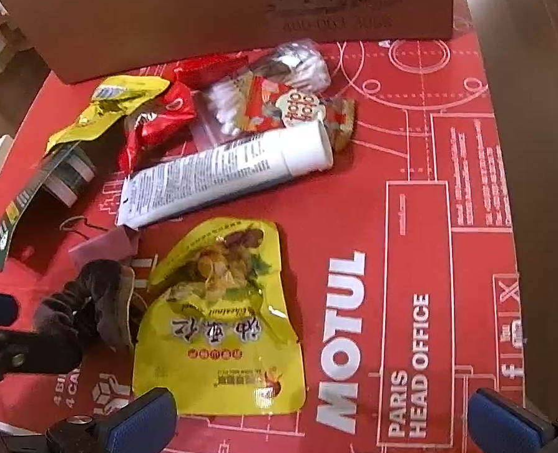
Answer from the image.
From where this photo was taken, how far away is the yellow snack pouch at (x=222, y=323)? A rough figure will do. 9 inches or so.
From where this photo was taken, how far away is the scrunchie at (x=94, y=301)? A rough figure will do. 9 inches or so.
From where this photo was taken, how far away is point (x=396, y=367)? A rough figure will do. 8 inches or so.
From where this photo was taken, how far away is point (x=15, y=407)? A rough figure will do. 10 inches or so.
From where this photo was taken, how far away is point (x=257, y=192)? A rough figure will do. 11 inches or so.
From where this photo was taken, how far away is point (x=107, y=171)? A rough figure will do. 13 inches or so.
